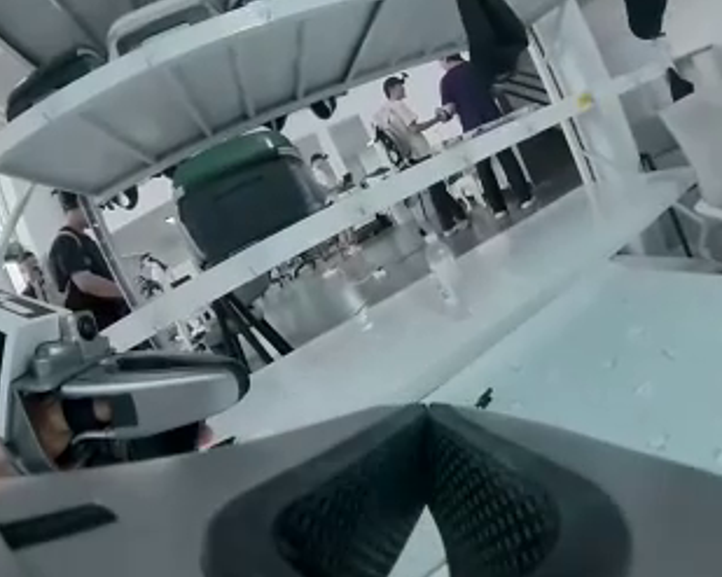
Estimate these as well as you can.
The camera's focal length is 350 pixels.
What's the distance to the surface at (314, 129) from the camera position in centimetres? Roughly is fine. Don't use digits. Four hundred ninety-four centimetres.
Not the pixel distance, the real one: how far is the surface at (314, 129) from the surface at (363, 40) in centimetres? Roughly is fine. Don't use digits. Four hundred forty-five centimetres.
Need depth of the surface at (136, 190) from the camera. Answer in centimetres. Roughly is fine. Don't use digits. One hundred ten centimetres.
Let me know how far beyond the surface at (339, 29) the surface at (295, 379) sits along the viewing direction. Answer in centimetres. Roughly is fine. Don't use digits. Twenty-four centimetres.
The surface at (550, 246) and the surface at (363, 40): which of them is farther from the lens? The surface at (550, 246).
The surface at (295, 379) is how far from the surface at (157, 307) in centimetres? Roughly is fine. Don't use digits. Forty-nine centimetres.
